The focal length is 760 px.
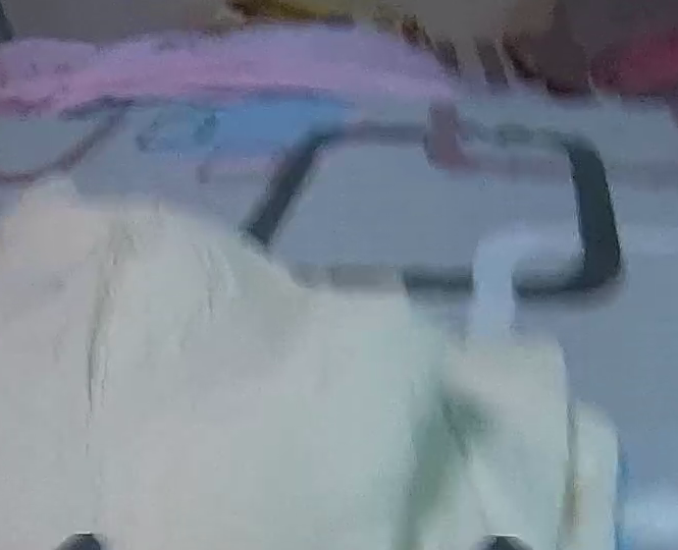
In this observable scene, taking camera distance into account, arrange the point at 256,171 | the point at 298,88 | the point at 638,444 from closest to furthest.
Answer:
the point at 638,444 → the point at 256,171 → the point at 298,88

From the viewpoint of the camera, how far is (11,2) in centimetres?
197.4

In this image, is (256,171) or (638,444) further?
(256,171)

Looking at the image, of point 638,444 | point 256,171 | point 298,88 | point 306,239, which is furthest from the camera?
point 298,88

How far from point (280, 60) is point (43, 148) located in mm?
338

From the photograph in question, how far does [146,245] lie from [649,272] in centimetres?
31.6

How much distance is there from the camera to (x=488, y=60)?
174.5 cm

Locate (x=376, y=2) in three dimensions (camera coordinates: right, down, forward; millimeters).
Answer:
(103, -721, 1915)

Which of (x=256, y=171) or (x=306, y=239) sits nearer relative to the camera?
(x=306, y=239)

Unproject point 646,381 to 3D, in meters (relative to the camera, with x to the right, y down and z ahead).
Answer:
(0.157, 0.051, 0.361)

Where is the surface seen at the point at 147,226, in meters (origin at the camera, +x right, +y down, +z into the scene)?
(-0.073, -0.019, 0.283)

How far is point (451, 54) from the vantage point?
70.82 inches

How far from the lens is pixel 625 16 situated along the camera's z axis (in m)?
1.418

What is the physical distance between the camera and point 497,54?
179.9 centimetres

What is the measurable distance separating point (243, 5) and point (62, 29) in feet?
2.077

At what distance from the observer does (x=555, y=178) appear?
561 millimetres

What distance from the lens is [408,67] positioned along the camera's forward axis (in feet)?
3.181

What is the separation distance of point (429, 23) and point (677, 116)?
4.442ft

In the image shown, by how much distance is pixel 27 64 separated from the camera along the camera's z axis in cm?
129.2

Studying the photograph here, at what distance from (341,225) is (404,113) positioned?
213 millimetres

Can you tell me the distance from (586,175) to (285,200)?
23.1 cm

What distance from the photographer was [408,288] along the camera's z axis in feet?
1.473
